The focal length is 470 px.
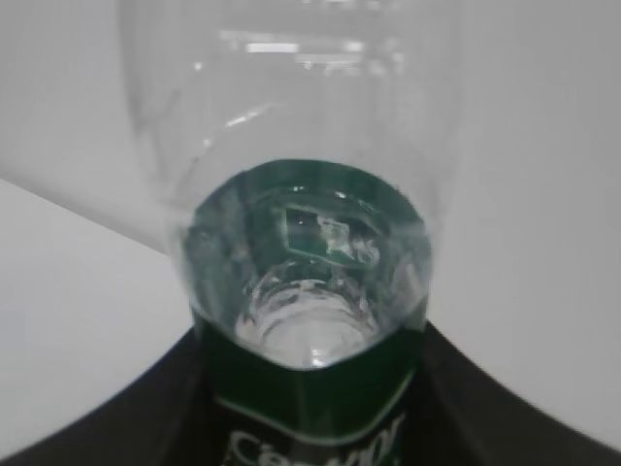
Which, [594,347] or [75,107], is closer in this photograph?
[594,347]

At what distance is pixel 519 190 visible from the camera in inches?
17.09

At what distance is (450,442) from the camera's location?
6.7 cm

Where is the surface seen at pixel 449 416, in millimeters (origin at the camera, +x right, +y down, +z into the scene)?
(20, 29, 70)

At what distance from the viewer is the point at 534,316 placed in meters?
0.483

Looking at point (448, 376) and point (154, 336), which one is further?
point (154, 336)

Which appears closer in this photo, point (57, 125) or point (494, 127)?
point (494, 127)

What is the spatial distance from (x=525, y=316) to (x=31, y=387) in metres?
0.469

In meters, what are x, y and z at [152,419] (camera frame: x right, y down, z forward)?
(-0.023, 0.029, 0.069)

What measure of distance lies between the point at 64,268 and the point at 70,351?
0.542 feet

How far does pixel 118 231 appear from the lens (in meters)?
0.701

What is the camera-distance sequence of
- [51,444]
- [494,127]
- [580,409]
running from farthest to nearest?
1. [580,409]
2. [494,127]
3. [51,444]

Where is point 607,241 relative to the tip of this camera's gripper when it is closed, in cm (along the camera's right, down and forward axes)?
(26.5, -0.2, 30.8)

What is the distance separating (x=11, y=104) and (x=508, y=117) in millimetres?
582

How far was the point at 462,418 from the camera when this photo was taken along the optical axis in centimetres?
6.9

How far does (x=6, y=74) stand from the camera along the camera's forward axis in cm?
58.5

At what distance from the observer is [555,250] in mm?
449

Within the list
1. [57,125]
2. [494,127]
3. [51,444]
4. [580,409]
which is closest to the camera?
[51,444]

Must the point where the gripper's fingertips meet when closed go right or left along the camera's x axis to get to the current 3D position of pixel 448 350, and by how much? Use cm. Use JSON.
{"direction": "right", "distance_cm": 2.7}

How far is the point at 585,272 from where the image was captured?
0.447 meters

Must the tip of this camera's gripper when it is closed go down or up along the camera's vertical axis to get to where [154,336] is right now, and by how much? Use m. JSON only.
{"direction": "down", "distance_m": 0.105}

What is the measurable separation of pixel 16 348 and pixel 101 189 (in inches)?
9.09

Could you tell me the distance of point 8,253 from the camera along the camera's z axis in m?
0.608

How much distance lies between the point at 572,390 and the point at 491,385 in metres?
0.501

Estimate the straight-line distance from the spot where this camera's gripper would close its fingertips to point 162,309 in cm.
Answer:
48.5

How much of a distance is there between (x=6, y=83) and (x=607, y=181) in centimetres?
66.8

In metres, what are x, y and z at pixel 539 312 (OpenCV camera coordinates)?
(0.226, 0.096, 0.478)
